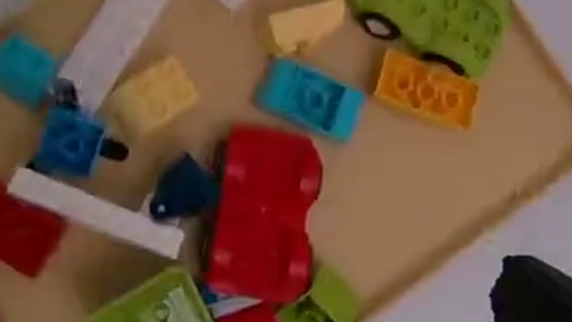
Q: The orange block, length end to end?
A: 6.5 cm
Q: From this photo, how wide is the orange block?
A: 3.5 cm
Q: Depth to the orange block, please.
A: 37.9 cm
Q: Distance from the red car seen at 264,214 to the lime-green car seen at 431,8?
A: 16.7 cm
